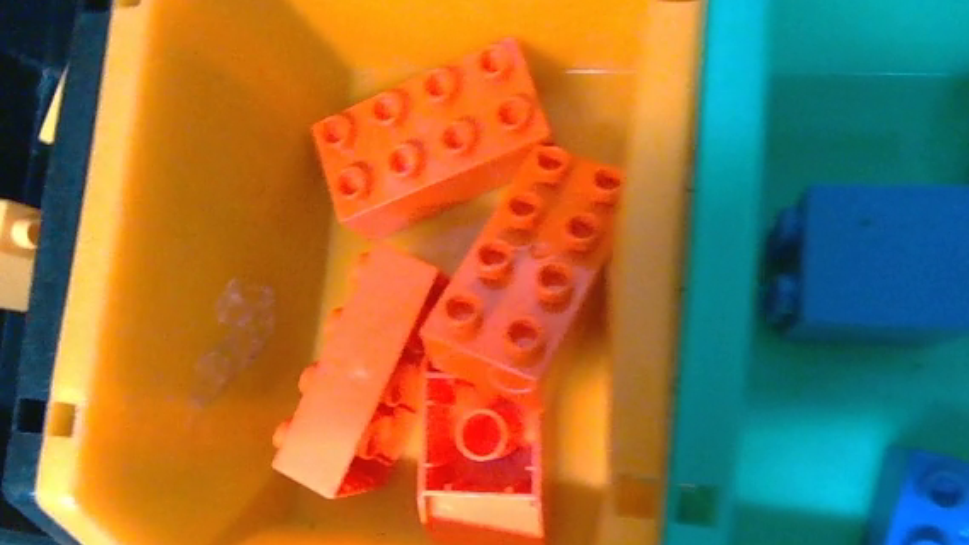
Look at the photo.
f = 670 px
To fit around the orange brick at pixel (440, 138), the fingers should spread 0.03 meters.
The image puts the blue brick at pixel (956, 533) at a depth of 0.15 meters.
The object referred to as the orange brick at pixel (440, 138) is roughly 0.06 meters long.
